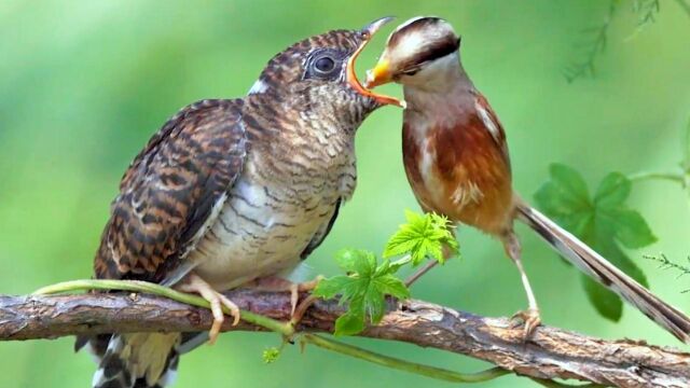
Quick one: the point at x=514, y=293 nearer the lens than the bird @ x=481, y=162?
1: Yes
2: No
2

Quick one: the point at x=105, y=32 nearer the lens than the young green leaf @ x=597, y=224?
1: Yes
2: No
2

From the camera, how far is the point at x=485, y=122?
1: 31.8 cm
2: 69.6 cm
3: 14.5 cm
2

What distance is the point at x=565, y=212 from the camera at?
1: 142.3 cm
2: 74.6 cm
2

